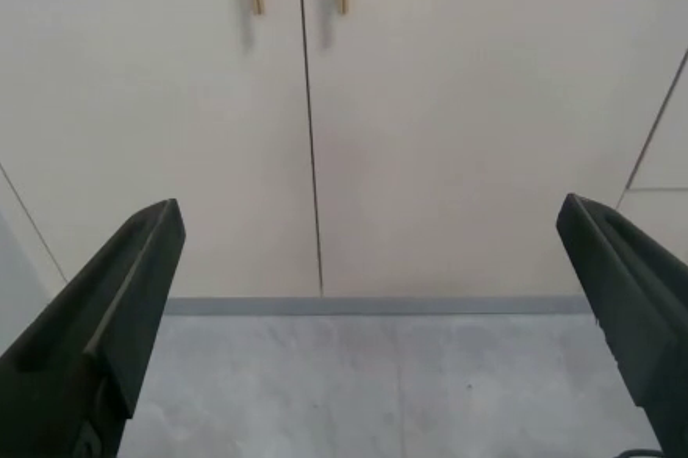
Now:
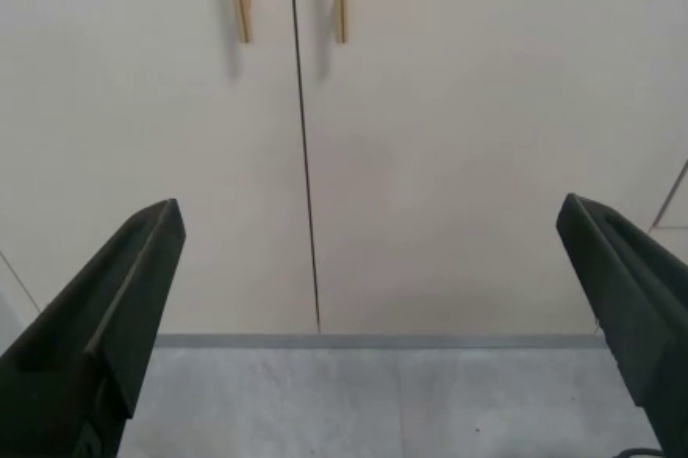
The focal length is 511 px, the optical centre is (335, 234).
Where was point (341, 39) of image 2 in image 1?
[343, 12]
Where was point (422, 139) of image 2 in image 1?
[415, 106]
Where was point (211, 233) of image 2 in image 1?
[224, 198]
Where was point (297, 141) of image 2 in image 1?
[303, 108]
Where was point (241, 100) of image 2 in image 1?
[253, 70]
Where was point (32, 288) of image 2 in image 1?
[56, 253]
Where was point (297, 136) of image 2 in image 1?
[303, 104]
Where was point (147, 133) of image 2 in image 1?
[168, 102]
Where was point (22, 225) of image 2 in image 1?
[51, 191]
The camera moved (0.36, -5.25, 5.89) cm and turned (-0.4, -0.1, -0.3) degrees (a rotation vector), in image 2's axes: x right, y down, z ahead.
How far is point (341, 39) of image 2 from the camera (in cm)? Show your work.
In image 1: (343, 12)
Lens distortion: small
Without the rotation = (343, 12) rotated by (0.4, 0.1, 0.3) degrees = (345, 8)
Disparity in y = 8 - 39 = -31 px
Pixels from centre = 8 - 234 = -226 px
Depth = (focal length * move down - pixels from centre * move ahead) / disparity = (511 * (-5.25) - (-226) * 5.89) / (-31) = (-2682.75 - (-1331.14)) / (-31) = -1351.61 / (-31) = 43.6 cm
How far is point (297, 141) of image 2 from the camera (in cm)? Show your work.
In image 1: (303, 108)
Lens distortion: small
Without the rotation = (303, 108) rotated by (0.4, 0.1, 0.3) degrees = (305, 104)
Disparity in y = 104 - 141 = -37 px
Pixels from centre = 104 - 234 = -130 px
Depth = (focal length * move down - pixels from centre * move ahead) / disparity = (511 * (-5.25) - (-130) * 5.89) / (-37) = (-2682.75 - (-765.7)) / (-37) = -1917.05 / (-37) = 51.8 cm
